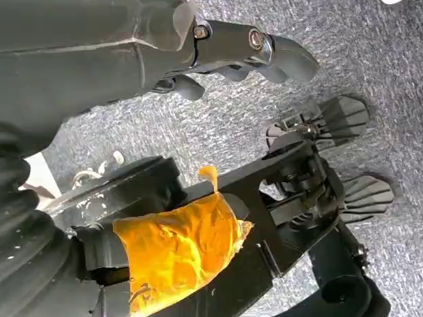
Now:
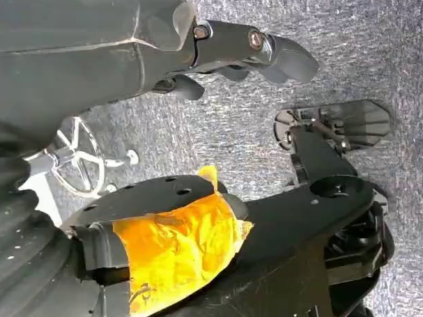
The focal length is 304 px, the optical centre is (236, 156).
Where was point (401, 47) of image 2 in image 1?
[355, 41]
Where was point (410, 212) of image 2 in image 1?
[416, 192]
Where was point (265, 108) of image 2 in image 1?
[256, 128]
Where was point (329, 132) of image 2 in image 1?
[315, 133]
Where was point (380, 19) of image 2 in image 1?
[330, 24]
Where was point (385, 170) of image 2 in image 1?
[379, 156]
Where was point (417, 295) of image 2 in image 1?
out of view
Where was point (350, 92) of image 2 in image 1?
[325, 93]
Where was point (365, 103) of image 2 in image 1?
[340, 99]
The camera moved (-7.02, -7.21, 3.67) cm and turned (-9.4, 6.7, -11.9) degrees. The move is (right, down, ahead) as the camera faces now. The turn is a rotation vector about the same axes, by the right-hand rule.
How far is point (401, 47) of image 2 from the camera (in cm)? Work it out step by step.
Match in image 1: (355, 41)
Lens distortion: small
Without the rotation = (355, 41) rotated by (9.4, -6.7, 11.9) degrees = (349, 12)
Disparity in x = 349 - 401 = -52 px
Pixels from centre = 349 - 236 = 113 px
Depth = (focal length * move right - pixels from centre * move ahead) / disparity = (304 * (-7.02) - 113 * 3.67) / (-52) = (-2134.08 - 414.71) / (-52) = -2548.79 / (-52) = 49.0 cm
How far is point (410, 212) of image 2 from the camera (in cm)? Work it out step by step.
Match in image 1: (416, 192)
Lens distortion: small
Without the rotation = (416, 192) rotated by (9.4, -6.7, 11.9) degrees = (364, 172)
Disparity in x = 364 - 410 = -46 px
Pixels from centre = 364 - 236 = 128 px
Depth = (focal length * move right - pixels from centre * move ahead) / disparity = (304 * (-7.02) - 128 * 3.67) / (-46) = (-2134.08 - 469.76) / (-46) = -2603.84 / (-46) = 56.6 cm
